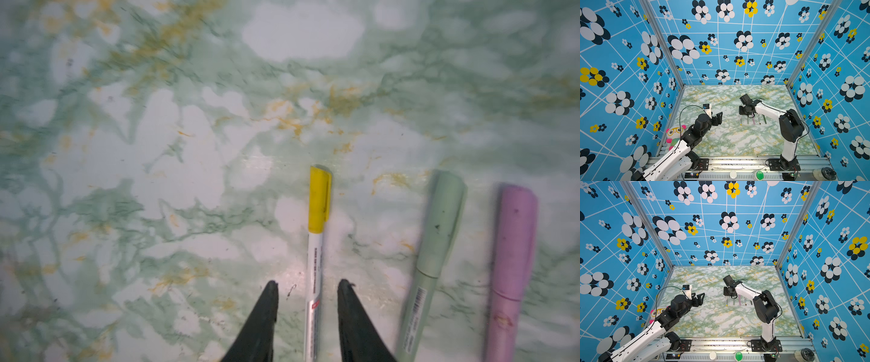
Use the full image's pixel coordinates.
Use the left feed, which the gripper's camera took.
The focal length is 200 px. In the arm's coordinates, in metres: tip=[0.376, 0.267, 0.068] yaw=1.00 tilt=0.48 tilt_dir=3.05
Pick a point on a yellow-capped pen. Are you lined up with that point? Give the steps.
Yellow-capped pen: at (316, 250)
Where the gripper would land: (318, 250)
Error right in the picture ≈ -0.002 m
Error up in the picture ≈ 0.000 m
Picture right, in the arm's axes = (cos(yaw), sin(yaw)) = (cos(1.00), sin(1.00)) = (0.540, 0.841)
Picture up, in the arm's axes = (-sin(yaw), cos(yaw)) = (-0.841, 0.540)
Move = error right * picture right + error up * picture up = -0.002 * (0.540, 0.841) + 0.000 * (-0.841, 0.540) = (-0.001, -0.002) m
New position = tip + move = (0.376, 0.267) + (-0.001, -0.002) = (0.375, 0.265) m
Distance to move = sqrt((-0.001)^2 + (-0.002)^2) = 0.002 m
Lined up (within 0.02 m)? 0.002 < 0.02, so yes
